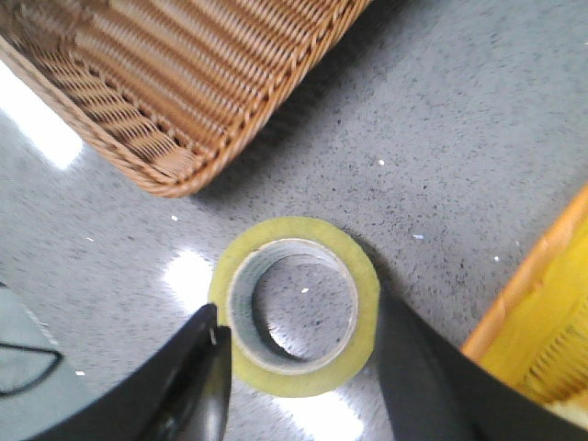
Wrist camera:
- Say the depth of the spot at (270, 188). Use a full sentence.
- The spot at (270, 188) has a depth from the camera of 34.9 cm.
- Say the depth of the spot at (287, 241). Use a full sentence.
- The spot at (287, 241) has a depth from the camera of 28.9 cm.
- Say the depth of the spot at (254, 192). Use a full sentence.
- The spot at (254, 192) has a depth from the camera of 35.0 cm.
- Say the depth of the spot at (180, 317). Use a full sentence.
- The spot at (180, 317) has a depth from the camera of 33.6 cm.
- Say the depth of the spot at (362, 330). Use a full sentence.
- The spot at (362, 330) has a depth from the camera of 26.7 cm.
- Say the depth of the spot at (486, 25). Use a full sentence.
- The spot at (486, 25) has a depth from the camera of 35.2 cm.
